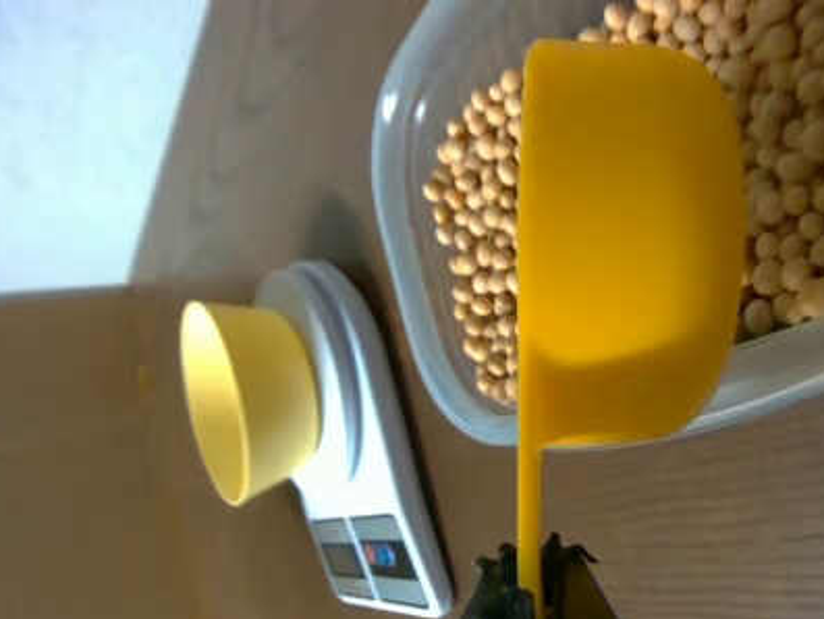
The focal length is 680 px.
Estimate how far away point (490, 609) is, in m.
0.075
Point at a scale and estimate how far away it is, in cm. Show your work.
Location: (358, 480)
Edge pixels: (295, 264), (393, 612)
Span in pixels = √((393 - 295)² + (612 - 264)²) = 362 px
Real span ≈ 21.5 cm
Distance = focal length · real span / span in pixels = 680 · 21.5 / 362 = 40.4 cm
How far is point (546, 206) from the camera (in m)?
0.091
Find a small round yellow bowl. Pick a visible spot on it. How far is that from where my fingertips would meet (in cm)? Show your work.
Where the fingertips would meet: at (513, 618), depth ≈ 9.5 cm
Small round yellow bowl: at (252, 387), depth ≈ 34.6 cm
Ahead = object depth - fingertip depth = 34.6 - 9.5 = 25.1 cm
Right of the fingertips ≈ -13.5 cm
Down from the fingertips ≈ -2.6 cm
Total distance = √(ahead² + right² + down²) = √(25.1² + (-13.5)² + (-2.6)²) = 28.6 cm
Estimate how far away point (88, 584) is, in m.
0.979
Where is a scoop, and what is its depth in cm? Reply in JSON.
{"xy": [634, 208], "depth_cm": 9.2}
